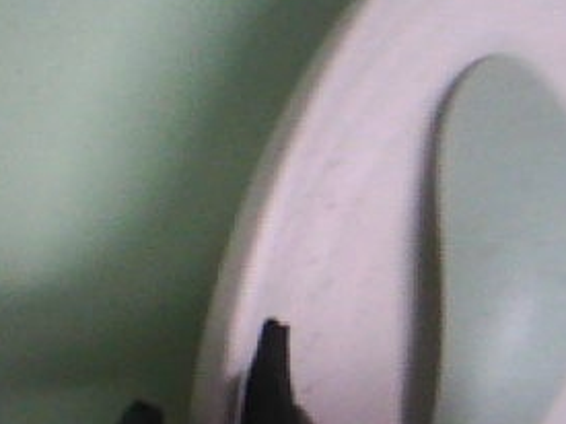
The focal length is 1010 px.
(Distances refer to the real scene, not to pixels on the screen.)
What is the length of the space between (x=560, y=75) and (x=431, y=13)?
39 mm

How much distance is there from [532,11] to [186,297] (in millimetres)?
88

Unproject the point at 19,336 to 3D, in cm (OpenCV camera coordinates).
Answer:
(-3.7, 1.7, 14.0)

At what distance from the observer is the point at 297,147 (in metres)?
0.138

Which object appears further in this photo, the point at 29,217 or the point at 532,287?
the point at 532,287

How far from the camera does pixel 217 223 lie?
160mm

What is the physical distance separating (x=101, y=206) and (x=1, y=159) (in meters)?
0.017

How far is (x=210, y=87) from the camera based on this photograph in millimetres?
162

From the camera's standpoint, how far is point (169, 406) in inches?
6.00

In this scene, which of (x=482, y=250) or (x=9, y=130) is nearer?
(x=9, y=130)

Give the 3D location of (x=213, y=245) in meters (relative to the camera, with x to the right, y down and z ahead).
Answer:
(-0.011, 0.005, 0.159)

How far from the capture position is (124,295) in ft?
0.491

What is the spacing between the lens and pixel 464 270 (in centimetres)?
17.4

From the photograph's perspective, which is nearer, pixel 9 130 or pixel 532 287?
pixel 9 130

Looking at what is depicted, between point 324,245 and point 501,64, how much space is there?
0.164 ft

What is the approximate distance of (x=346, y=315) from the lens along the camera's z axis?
0.167 meters

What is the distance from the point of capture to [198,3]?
6.36 inches

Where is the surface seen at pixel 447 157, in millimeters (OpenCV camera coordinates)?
(28, -9, 175)

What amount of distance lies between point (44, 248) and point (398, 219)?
6.2 centimetres

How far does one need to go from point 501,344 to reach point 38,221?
0.266 ft

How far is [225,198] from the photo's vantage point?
6.35 inches
